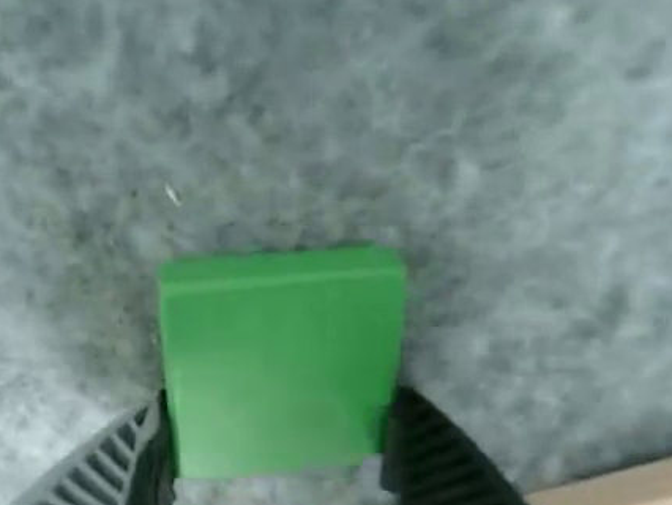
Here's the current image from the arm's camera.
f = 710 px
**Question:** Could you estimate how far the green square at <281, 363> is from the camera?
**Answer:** That's 10cm.

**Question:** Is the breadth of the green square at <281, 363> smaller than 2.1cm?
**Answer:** no

